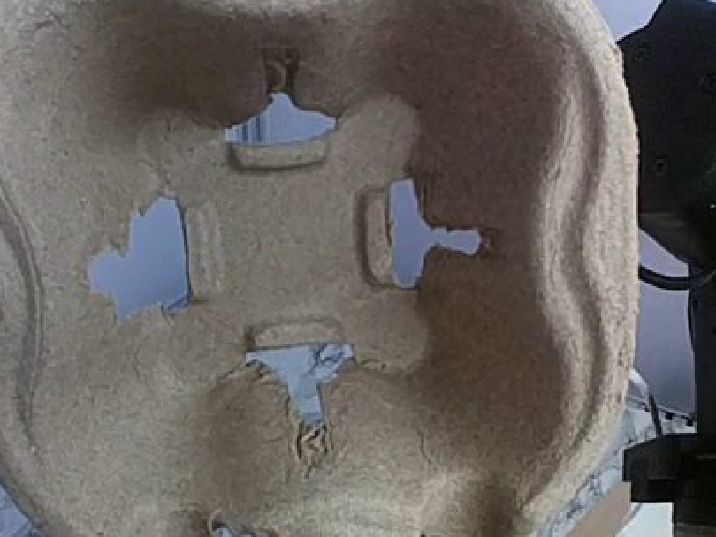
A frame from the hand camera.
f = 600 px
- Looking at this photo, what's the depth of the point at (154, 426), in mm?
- 97 mm
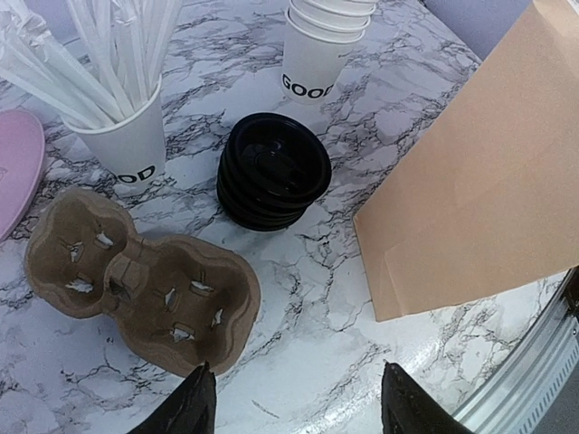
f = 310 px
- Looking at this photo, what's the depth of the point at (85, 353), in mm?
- 217 mm
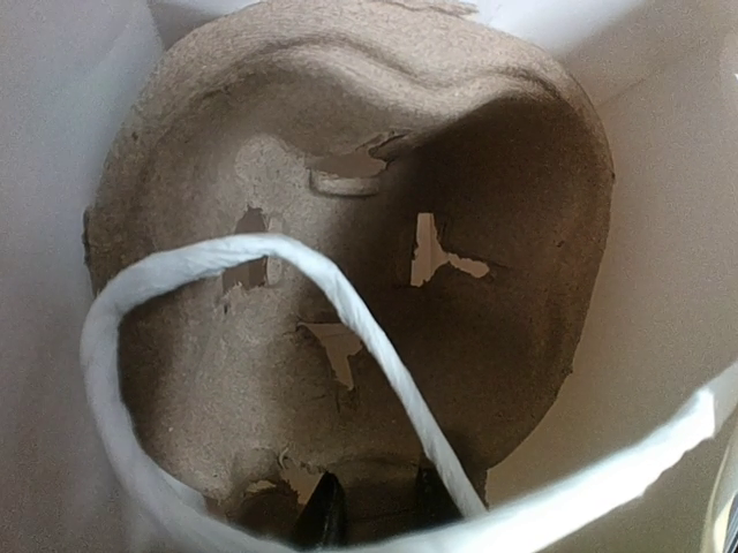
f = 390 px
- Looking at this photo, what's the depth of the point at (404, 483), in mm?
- 83 mm
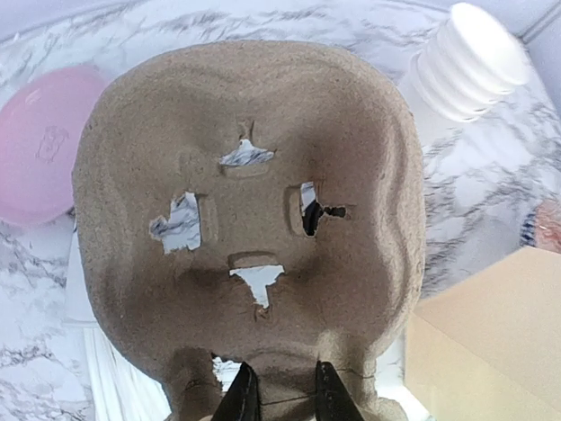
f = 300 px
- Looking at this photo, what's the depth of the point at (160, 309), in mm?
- 92 mm
